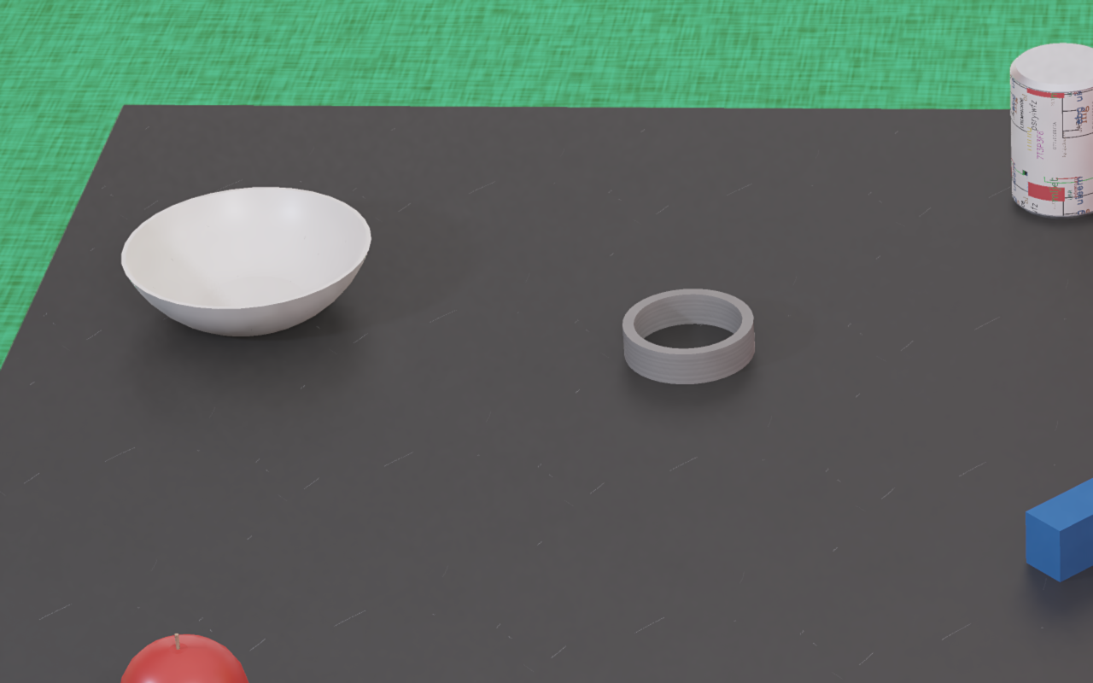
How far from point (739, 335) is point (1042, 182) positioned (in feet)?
0.963

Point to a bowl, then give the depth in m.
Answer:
[247, 259], 3.317 m

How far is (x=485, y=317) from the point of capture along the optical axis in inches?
127.59

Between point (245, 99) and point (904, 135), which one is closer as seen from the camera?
point (904, 135)

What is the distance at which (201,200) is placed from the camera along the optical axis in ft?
10.887

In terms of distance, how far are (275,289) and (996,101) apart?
6.867 feet

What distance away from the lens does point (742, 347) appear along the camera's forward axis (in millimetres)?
3148

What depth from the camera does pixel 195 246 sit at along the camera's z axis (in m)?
3.312

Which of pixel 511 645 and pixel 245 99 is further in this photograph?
pixel 245 99

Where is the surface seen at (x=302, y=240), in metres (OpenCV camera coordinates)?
(-0.178, -0.074, 3.314)

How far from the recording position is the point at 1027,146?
10.795 feet

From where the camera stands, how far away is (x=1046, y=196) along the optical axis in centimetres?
330.1

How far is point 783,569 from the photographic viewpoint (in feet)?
9.621

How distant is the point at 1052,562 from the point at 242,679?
0.528m

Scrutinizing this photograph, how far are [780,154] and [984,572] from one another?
598 millimetres

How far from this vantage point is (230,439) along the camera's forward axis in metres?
3.117

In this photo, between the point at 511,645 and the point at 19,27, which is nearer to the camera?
the point at 511,645

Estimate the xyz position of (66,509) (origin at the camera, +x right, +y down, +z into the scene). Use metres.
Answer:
(-0.322, 0.113, 3.052)
